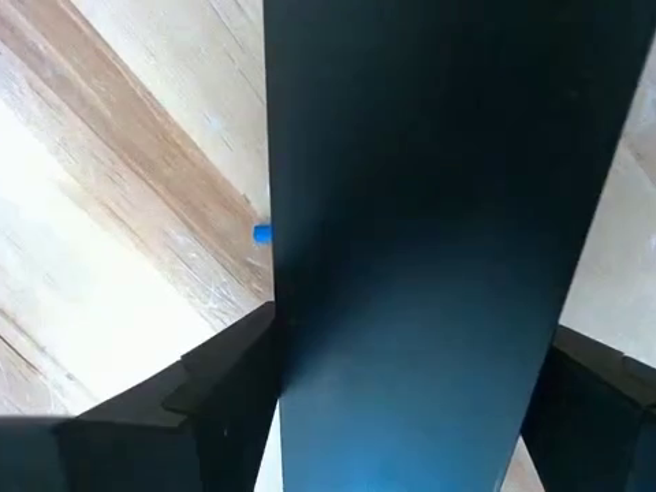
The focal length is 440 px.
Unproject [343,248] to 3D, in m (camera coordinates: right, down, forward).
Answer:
(0.003, 0.000, 0.072)

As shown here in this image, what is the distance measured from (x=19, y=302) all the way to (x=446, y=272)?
182 millimetres

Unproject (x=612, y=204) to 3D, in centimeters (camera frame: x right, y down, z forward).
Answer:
(7.0, -1.0, 10.6)

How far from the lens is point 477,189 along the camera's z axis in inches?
2.40

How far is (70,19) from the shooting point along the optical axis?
0.435 ft

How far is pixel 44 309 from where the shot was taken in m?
0.18

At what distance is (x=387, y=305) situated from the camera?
7.4 centimetres

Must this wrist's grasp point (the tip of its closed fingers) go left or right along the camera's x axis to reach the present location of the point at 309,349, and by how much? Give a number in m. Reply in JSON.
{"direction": "left", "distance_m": 0.020}

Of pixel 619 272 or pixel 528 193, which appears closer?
pixel 528 193

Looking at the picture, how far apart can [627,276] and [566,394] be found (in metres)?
0.06

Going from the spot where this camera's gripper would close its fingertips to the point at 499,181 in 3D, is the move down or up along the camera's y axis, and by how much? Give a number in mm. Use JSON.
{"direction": "up", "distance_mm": 28}

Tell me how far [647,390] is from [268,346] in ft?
0.21

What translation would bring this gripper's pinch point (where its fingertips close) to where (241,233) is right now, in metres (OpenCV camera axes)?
(-0.043, -0.023, 0.032)

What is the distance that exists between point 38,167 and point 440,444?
0.15 m

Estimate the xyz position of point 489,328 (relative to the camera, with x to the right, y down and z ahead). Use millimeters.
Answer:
(26, 13, 71)

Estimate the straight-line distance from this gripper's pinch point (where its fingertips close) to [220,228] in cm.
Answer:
6.5

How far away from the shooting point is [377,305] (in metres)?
0.07

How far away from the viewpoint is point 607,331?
11.7cm

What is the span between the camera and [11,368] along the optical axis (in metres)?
0.20

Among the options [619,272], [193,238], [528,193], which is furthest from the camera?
[193,238]

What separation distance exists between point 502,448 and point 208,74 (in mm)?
117

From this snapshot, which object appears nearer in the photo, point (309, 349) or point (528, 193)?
point (528, 193)

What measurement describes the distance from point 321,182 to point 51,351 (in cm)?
17.2

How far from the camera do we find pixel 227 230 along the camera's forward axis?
0.466ft

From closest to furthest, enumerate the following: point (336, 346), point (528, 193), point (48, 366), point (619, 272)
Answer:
point (528, 193)
point (336, 346)
point (619, 272)
point (48, 366)

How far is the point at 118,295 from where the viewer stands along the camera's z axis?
0.17 m

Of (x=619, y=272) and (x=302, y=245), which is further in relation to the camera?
(x=619, y=272)
